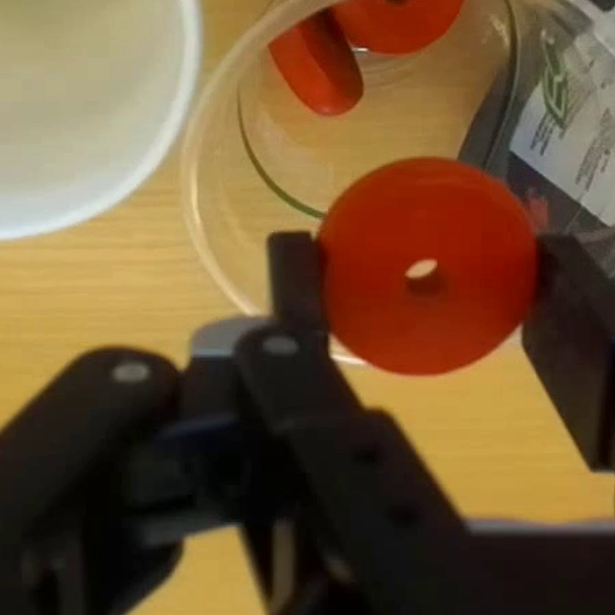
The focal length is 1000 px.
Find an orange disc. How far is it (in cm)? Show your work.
Position in the image: (425, 233)
Opposite edges: (418, 158), (439, 372)
Size in the image = √((439 − 418)² + (372 − 158)²) = 215 px
Real size ≈ 3.5 cm
Depth = focal length × real size ÷ size in the image = 1000 × 3.5 ÷ 215 = 16.3 cm
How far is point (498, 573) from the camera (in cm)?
8.2
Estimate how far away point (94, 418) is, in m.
0.109
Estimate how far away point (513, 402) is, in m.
0.381
